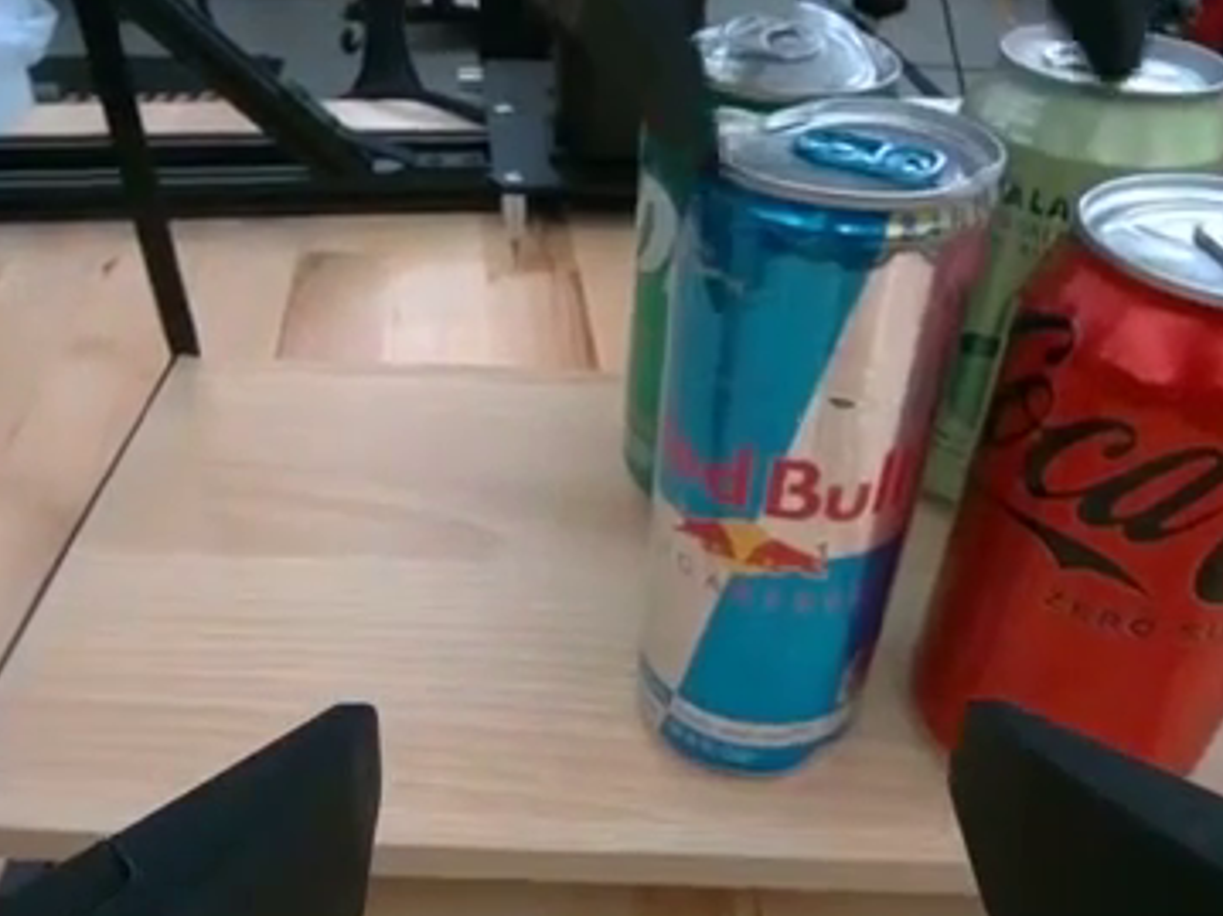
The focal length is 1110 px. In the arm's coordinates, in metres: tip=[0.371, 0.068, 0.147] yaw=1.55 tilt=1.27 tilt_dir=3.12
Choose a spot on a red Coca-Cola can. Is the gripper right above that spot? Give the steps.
Red Coca-Cola can: pixel (1166, 478)
Where the gripper would land: below the picture
Offset right in the picture ≈ 0.088 m
Offset up in the picture ≈ 0.079 m
Picture right, in the arm's axes = (cos(yaw), sin(yaw)) = (cos(1.55), sin(1.55)) = (0.021, 1.000)
Picture up, in the arm's axes = (-sin(yaw), cos(yaw)) = (-1.000, 0.021)
Move = offset right × picture right + offset up × picture up = 0.088 × (0.021, 1.000) + 0.079 × (-1.000, 0.021) = (-0.077, 0.090) m
Goal = tip + move = (0.371, 0.068) + (-0.077, 0.090) = (0.294, 0.158) m
Length of the move = √((-0.077)² + 0.090²) = 0.118 m
Lined up (within 0.02 m)? 0.118 ≥ 0.02, so no
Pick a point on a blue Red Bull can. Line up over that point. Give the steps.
Blue Red Bull can: pixel (805, 444)
Where the gripper would land: below the picture
Offset right in the picture ≈ 0.030 m
Offset up in the picture ≈ 0.089 m
Picture right, in the arm's axes = (cos(yaw), sin(yaw)) = (cos(1.55), sin(1.55)) = (0.021, 1.000)
Picture up, in the arm's axes = (-sin(yaw), cos(yaw)) = (-1.000, 0.021)
Move = offset right × picture right + offset up × picture up = 0.030 × (0.021, 1.000) + 0.089 × (-1.000, 0.021) = (-0.088, 0.032) m
Goal = tip + move = (0.371, 0.068) + (-0.088, 0.032) = (0.283, 0.100) m
Length of the move = √((-0.088)² + 0.032²) = 0.094 m
Lined up to begin with (within 0.02 m)? 0.094 ≥ 0.02, so no
